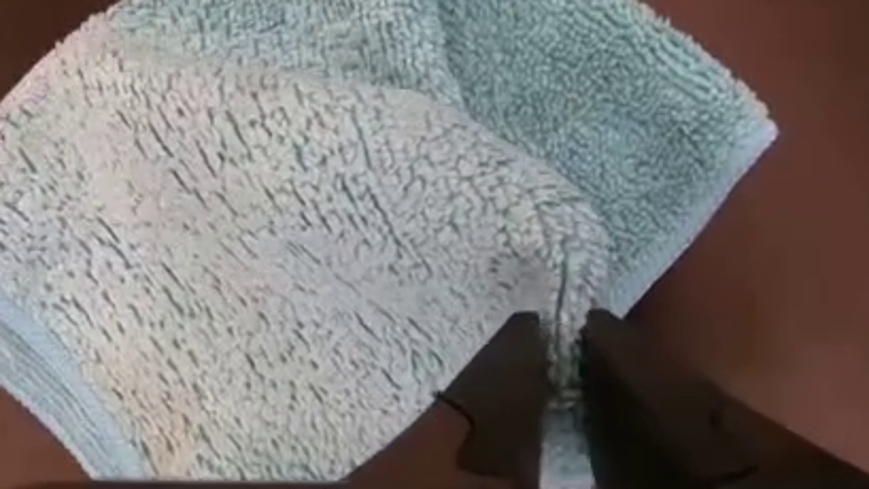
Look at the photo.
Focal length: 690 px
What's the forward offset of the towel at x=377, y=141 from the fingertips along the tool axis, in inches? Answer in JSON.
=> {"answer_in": 2}
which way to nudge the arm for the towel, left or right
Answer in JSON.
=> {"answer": "left"}
